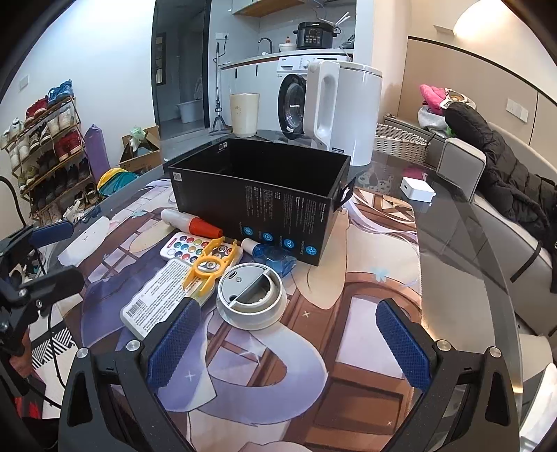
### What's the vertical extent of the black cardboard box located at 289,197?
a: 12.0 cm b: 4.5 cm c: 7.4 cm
c: 7.4 cm

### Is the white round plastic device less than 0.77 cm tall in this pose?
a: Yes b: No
b: No

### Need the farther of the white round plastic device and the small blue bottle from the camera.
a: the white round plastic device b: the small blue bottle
b: the small blue bottle

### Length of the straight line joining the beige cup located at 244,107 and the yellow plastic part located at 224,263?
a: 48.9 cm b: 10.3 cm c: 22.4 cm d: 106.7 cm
a: 48.9 cm

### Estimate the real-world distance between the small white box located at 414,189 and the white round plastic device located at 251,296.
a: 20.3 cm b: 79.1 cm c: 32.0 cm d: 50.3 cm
c: 32.0 cm

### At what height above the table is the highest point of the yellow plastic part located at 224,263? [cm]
2.5 cm

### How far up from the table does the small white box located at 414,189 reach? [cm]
2.2 cm

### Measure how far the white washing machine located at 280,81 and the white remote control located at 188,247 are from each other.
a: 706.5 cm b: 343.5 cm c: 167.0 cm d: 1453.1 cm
c: 167.0 cm

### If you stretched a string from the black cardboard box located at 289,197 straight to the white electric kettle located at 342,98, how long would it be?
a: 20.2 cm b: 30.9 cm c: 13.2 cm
b: 30.9 cm

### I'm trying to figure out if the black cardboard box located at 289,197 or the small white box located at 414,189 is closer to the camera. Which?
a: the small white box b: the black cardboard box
b: the black cardboard box

